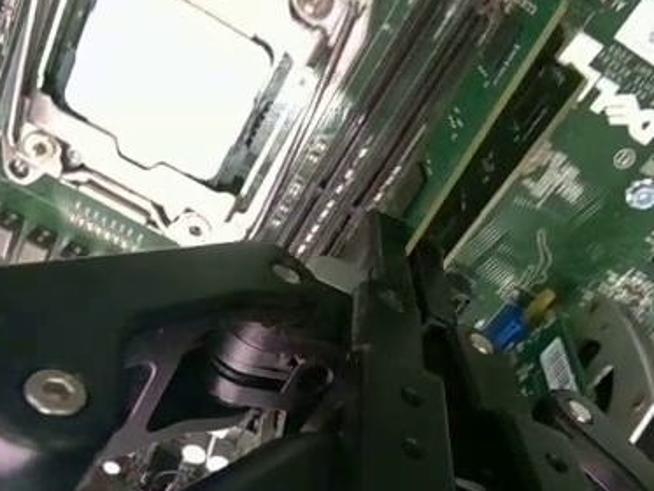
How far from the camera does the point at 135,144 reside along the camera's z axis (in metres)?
0.18

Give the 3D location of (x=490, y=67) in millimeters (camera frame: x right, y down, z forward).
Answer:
(38, -41, 163)

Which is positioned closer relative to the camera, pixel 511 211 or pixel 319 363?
pixel 319 363

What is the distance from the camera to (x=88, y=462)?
69 mm

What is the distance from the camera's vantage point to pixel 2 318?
77mm

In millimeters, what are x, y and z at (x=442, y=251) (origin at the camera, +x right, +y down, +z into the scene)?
(27, 2, 164)

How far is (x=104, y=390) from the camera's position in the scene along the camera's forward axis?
0.07 metres

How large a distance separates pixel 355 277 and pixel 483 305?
0.266 ft

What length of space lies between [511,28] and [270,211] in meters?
0.08

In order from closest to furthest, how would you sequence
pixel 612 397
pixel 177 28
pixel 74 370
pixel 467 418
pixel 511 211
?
pixel 74 370 → pixel 467 418 → pixel 612 397 → pixel 177 28 → pixel 511 211

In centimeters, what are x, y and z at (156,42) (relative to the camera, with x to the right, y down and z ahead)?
(-4.1, -4.8, 17.1)

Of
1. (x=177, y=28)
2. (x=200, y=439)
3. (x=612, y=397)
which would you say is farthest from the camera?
(x=200, y=439)

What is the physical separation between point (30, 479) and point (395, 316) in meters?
0.07

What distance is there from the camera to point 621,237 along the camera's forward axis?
0.19 metres

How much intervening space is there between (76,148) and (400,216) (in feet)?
0.29

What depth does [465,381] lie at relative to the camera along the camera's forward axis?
0.369ft

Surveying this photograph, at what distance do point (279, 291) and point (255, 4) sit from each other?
3.32 inches

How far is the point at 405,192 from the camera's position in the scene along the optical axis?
18.0cm

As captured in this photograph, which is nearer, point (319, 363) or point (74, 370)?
point (74, 370)

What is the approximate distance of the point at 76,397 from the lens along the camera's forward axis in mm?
71

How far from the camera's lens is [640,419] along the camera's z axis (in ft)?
0.44
